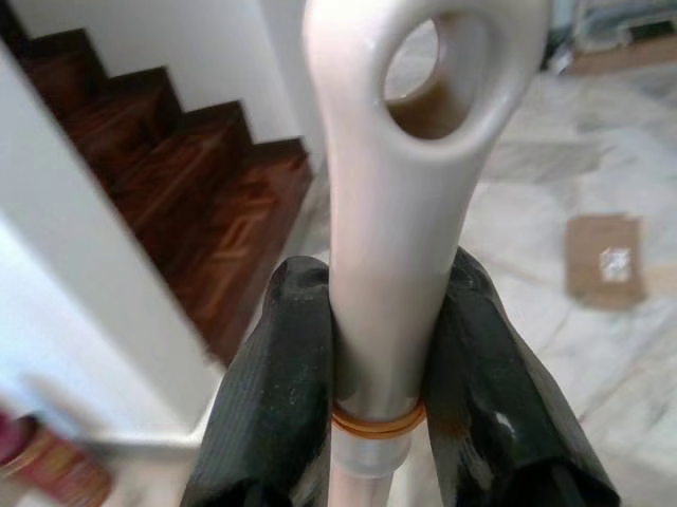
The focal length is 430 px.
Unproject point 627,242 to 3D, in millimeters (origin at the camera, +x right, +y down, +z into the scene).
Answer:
(696, -24, 1049)

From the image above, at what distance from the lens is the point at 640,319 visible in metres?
0.931

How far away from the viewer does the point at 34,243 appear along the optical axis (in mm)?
610

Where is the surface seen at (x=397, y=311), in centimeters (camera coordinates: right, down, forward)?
(0.9, 0.9, 6.8)

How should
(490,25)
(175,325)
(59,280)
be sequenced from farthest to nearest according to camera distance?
(175,325), (59,280), (490,25)

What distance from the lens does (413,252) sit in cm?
6.2

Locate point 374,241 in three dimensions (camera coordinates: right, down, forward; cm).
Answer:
(0.5, -0.2, 6.2)

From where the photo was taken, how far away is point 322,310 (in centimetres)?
7.0

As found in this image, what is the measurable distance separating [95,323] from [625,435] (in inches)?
37.95

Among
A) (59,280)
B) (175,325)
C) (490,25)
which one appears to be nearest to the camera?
(490,25)

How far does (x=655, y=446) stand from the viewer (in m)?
0.778

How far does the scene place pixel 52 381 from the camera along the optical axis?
87.8 cm

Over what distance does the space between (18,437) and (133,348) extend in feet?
0.954

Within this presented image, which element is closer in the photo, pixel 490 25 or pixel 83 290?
pixel 490 25

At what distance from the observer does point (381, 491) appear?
11.8cm

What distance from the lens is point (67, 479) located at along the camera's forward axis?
88.9 centimetres

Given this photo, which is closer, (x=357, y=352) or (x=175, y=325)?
(x=357, y=352)

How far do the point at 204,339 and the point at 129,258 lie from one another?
0.276 m

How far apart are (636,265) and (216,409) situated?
1213mm

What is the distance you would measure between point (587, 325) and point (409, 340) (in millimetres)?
1035

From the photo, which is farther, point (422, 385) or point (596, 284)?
point (596, 284)

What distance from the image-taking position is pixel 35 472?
841 millimetres

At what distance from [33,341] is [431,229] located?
951 millimetres
